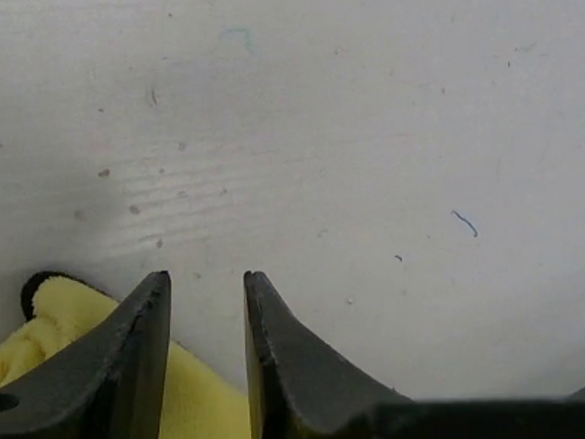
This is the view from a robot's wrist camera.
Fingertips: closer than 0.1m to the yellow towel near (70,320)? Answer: yes
